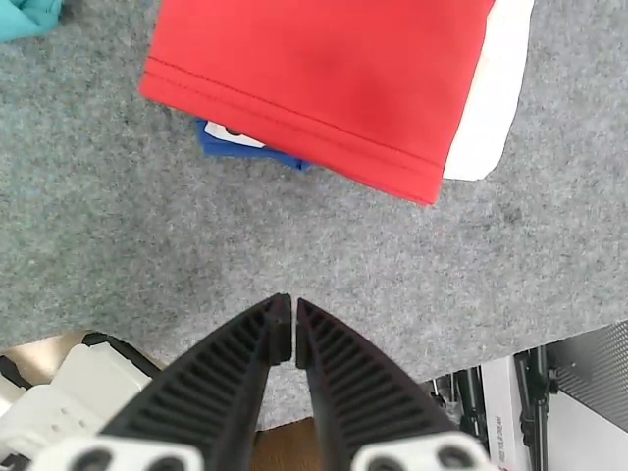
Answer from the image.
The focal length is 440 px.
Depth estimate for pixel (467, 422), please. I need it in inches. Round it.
47
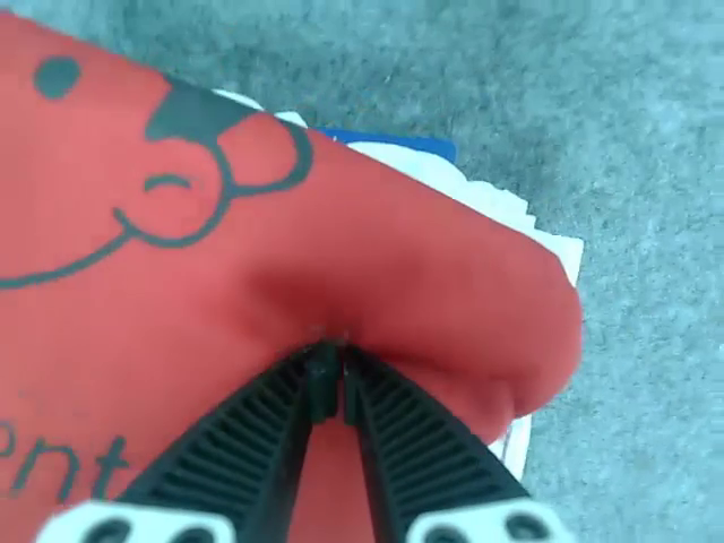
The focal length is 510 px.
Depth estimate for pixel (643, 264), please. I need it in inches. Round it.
8
